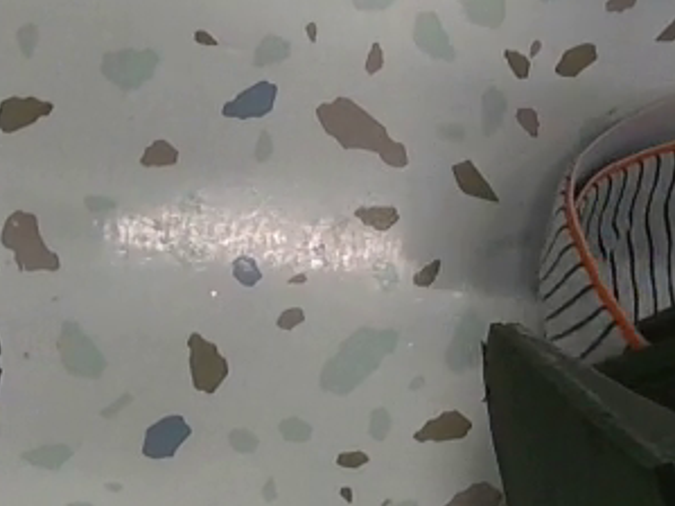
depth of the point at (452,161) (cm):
26.3
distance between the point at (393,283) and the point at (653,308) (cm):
8.9
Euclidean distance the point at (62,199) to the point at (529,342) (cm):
14.8
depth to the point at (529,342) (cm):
13.3
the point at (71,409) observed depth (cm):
25.5
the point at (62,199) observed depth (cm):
23.6
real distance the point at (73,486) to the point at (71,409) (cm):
2.5
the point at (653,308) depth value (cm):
29.3
